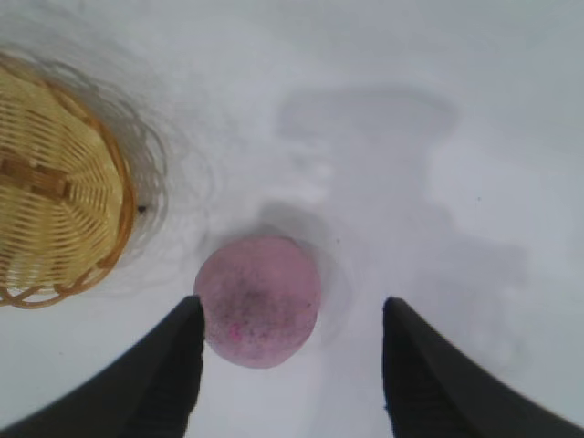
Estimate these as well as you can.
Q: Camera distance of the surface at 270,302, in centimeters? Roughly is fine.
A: 20
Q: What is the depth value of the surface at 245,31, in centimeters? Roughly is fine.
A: 23
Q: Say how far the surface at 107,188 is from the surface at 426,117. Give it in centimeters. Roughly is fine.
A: 16
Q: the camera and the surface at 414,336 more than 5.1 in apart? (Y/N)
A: N
